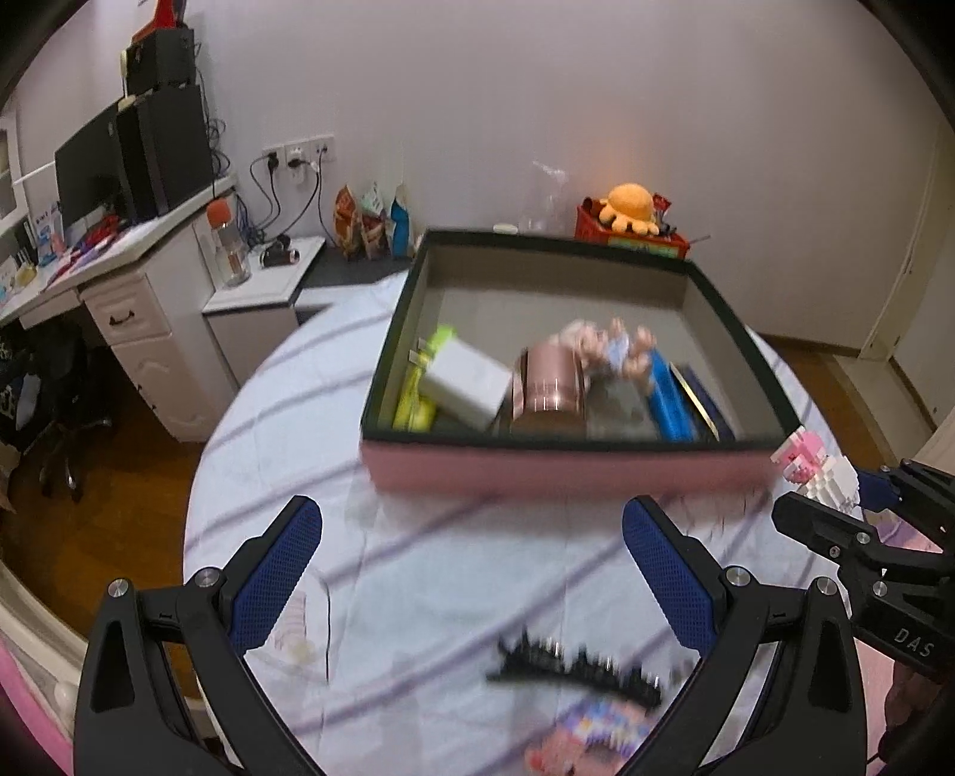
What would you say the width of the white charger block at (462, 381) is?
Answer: Best guess: 0.050 m.
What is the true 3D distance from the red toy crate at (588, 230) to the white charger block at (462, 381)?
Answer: It's about 0.975 m.
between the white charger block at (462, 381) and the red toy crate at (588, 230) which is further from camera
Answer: The red toy crate, by depth.
